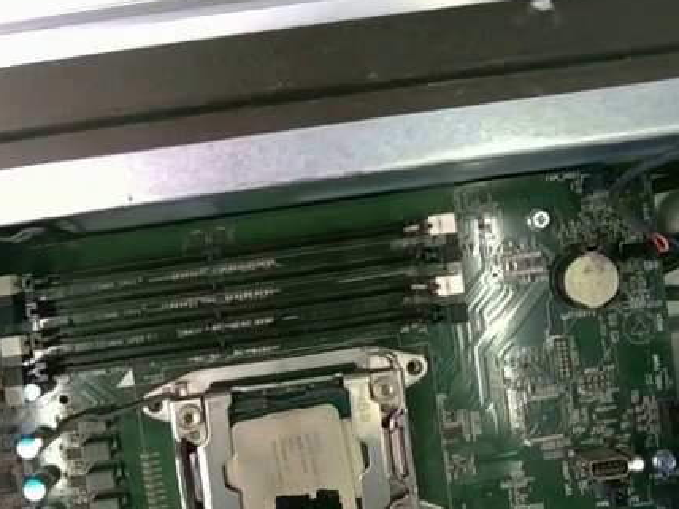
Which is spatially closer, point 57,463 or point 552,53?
point 552,53

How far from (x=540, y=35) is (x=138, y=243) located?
6.66 inches

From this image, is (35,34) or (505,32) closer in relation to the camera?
(505,32)

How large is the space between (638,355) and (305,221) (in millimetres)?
132

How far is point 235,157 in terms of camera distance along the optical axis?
0.07m

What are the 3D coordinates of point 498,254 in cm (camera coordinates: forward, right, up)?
(23.4, 5.7, 0.0)

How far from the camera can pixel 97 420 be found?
209 millimetres

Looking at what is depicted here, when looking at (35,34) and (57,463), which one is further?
(35,34)

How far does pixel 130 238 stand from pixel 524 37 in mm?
169

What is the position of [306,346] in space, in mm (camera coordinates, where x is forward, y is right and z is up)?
(223, -12, -33)

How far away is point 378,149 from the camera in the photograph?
0.254ft

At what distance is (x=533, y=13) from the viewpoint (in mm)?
78

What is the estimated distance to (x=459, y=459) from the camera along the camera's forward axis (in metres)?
0.23

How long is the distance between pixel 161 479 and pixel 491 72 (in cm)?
19.1

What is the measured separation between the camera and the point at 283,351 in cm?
22.2

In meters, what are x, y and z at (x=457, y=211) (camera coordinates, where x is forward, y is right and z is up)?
(0.233, 0.042, 0.015)

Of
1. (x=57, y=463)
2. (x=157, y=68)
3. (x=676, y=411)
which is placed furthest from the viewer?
(x=676, y=411)

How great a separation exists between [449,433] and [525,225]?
8.0 centimetres

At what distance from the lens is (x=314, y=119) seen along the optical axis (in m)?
0.08

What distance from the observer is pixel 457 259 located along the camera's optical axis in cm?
22.5

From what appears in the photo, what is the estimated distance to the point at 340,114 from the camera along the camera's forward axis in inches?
3.01

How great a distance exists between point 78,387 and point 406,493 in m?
0.12

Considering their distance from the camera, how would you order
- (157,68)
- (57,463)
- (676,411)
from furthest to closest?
(676,411) → (57,463) → (157,68)
